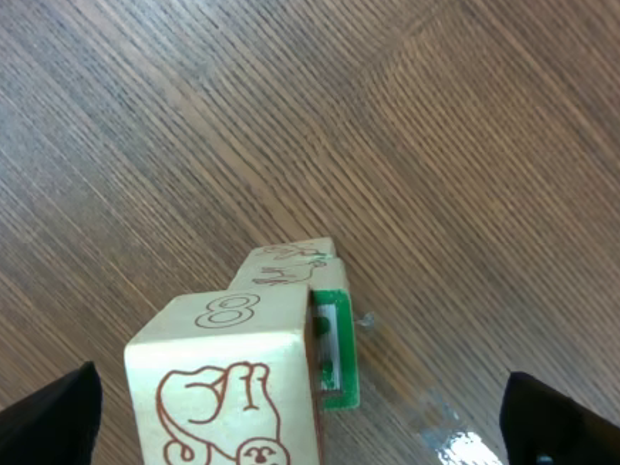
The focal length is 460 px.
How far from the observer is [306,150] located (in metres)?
0.158

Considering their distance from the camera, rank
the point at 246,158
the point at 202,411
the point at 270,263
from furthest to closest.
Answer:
the point at 246,158 > the point at 270,263 > the point at 202,411

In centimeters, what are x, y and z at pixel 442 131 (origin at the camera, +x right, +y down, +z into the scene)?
(4.5, -3.4, 15.6)

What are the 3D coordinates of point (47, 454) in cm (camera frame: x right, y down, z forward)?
(-4.4, 3.7, 7.6)

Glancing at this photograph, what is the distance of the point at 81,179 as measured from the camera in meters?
0.161

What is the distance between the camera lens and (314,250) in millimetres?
145

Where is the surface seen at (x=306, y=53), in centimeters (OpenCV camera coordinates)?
(-0.1, -6.0, 15.2)

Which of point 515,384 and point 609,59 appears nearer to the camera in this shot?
point 515,384

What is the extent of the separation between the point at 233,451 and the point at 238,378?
13 mm

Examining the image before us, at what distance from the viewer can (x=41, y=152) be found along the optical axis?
0.160 meters

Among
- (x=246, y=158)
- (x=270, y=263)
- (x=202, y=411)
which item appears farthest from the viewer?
(x=246, y=158)

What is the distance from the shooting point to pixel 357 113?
0.156 meters

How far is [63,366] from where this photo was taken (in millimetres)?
175

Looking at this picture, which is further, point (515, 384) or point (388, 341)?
point (388, 341)

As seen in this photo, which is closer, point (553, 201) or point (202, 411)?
point (202, 411)

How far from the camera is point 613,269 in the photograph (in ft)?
0.537

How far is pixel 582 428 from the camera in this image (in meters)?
0.071

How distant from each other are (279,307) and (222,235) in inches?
3.20

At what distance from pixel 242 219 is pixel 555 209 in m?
0.109

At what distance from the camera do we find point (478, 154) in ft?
0.517

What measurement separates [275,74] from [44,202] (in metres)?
0.094

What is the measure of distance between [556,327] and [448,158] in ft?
0.241
